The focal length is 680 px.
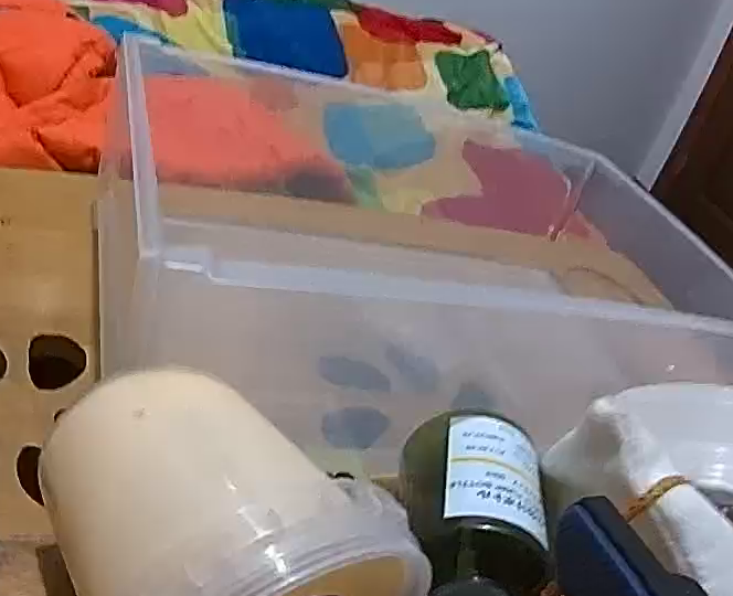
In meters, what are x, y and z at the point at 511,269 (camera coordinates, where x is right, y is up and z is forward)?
(0.081, 0.016, 0.370)

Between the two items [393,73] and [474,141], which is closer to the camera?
[474,141]

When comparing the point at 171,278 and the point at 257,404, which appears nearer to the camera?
the point at 171,278

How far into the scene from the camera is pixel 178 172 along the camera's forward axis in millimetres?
289

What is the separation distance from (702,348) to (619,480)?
107 millimetres

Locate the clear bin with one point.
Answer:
(384, 304)

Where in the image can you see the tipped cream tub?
(234, 573)

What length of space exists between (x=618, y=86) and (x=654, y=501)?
2.434 metres

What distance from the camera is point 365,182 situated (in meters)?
0.321

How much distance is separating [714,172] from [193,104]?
2398 millimetres

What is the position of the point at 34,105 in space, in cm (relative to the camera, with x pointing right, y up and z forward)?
(-18.9, 11.3, 34.7)

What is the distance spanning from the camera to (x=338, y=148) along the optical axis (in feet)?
1.000

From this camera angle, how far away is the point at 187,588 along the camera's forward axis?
0.094 m

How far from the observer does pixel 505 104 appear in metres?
0.866

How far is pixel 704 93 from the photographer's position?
224.1 centimetres

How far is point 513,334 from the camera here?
0.184 metres

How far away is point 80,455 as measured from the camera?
122 mm

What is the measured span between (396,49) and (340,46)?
0.253 ft

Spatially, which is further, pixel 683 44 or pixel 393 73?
pixel 683 44
